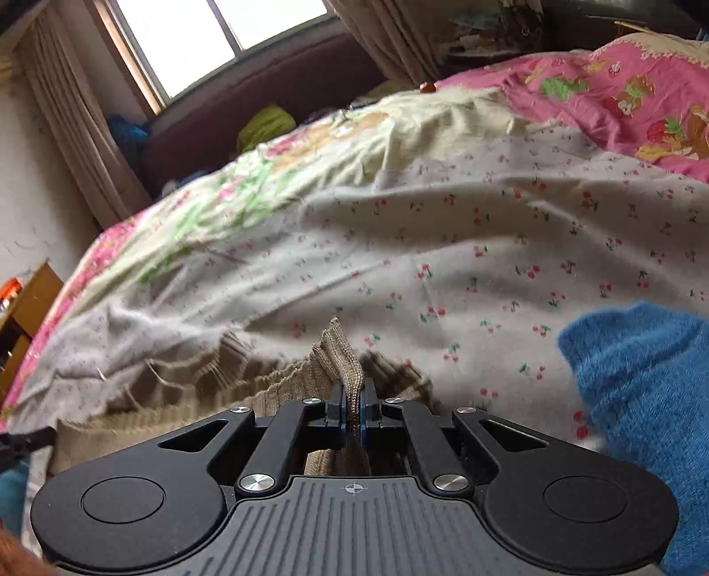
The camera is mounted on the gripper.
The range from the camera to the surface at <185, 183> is one hundred sixty-six centimetres.
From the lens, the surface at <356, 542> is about four centimetres away.
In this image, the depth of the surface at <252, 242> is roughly forty-one centimetres.
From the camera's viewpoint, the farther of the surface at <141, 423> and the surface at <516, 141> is the surface at <516, 141>.
